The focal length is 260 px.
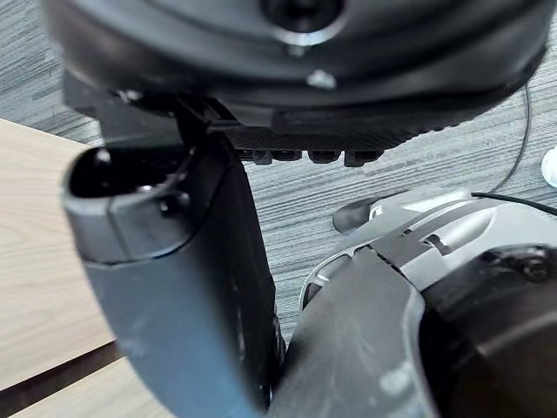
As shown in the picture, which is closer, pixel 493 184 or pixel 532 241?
pixel 532 241

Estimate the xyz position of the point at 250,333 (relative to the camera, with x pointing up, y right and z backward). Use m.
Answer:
(-0.028, -0.008, -0.062)

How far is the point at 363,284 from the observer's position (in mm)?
108

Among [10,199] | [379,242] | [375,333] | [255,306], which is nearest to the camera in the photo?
[255,306]

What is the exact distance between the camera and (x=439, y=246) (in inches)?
2.85

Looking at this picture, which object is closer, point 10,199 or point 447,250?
point 447,250

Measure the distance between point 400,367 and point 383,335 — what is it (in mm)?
11

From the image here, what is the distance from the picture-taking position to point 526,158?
52.0 cm

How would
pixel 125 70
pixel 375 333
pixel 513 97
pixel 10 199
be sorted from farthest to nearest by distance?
pixel 513 97
pixel 10 199
pixel 375 333
pixel 125 70

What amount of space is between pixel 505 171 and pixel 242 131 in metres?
0.65

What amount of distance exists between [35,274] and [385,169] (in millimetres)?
692

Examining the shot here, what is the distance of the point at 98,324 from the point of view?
1.732 ft

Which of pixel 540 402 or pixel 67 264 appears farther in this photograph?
pixel 67 264

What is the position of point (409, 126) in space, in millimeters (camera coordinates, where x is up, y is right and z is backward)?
(21, 30, -62)

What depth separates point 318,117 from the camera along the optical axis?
0.06m

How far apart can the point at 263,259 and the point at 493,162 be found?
64.0cm

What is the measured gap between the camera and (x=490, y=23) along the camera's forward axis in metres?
0.04

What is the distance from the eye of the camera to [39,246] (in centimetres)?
45.2

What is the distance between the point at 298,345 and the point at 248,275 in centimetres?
3.2

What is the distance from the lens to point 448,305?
62 mm

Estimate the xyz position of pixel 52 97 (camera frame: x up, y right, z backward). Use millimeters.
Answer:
(392, -775, -860)

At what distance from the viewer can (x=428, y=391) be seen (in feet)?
0.23

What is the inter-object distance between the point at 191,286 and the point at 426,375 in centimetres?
6.9
